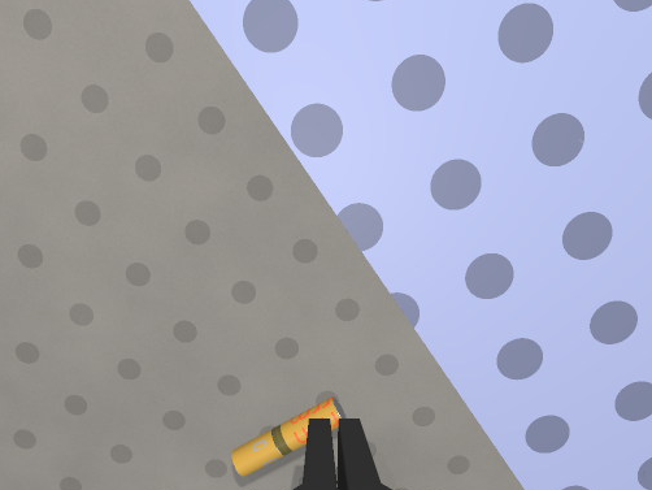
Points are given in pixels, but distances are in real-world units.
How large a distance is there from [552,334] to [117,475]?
0.173 m

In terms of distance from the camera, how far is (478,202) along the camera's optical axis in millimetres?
166

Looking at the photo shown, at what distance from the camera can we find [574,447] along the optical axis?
192 millimetres

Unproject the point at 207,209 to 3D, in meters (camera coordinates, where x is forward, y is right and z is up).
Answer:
(0.162, -0.040, 0.012)

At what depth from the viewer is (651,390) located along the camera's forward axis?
0.614ft

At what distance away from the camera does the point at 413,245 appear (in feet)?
0.554

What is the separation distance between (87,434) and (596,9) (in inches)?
8.88

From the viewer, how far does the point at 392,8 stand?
0.150 meters

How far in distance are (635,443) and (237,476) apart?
0.154m

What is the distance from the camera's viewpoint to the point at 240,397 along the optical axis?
18.0 centimetres

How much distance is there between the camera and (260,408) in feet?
0.595

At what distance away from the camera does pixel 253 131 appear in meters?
0.157

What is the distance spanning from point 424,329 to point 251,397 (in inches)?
2.69

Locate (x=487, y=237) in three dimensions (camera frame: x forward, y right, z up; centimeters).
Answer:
(17.0, 5.5, 0.3)
